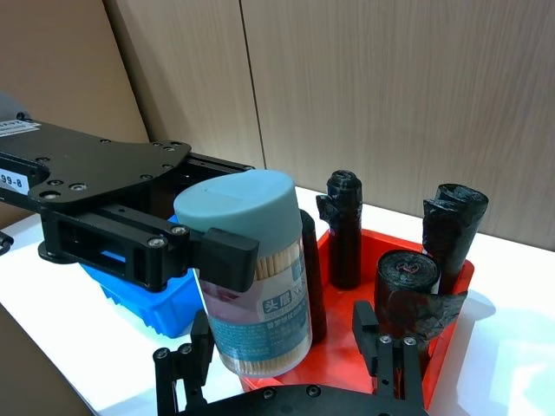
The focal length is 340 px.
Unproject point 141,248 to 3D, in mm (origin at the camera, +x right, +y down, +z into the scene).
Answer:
(-43, 13, 109)

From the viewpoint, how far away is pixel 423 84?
473mm

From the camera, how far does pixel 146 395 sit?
1.228 feet

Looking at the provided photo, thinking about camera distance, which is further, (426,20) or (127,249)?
(426,20)

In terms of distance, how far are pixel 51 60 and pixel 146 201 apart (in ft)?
2.572

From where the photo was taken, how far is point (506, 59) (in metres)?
0.402

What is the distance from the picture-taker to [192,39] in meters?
0.696

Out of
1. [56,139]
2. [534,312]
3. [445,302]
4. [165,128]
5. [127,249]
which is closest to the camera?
[127,249]

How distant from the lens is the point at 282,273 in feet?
0.445

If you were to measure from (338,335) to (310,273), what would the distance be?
0.113m

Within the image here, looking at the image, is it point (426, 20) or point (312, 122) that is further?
point (312, 122)

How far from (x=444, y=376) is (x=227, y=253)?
342 mm

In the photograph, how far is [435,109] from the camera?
48.0 cm

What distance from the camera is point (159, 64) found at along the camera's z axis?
798mm

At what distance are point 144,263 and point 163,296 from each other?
309mm

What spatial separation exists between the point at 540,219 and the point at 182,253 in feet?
1.739

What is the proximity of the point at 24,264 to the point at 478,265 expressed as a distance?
74.6cm

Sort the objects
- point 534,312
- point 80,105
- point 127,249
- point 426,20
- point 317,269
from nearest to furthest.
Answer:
point 127,249 < point 317,269 < point 534,312 < point 426,20 < point 80,105

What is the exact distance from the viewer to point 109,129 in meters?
0.866

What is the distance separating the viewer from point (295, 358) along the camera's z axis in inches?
6.01

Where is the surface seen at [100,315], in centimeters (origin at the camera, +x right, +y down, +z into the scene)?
(-24.9, 15.2, 48.0)

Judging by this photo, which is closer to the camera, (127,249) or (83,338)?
(127,249)

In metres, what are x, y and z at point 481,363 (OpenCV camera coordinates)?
(0.217, 0.164, 0.356)
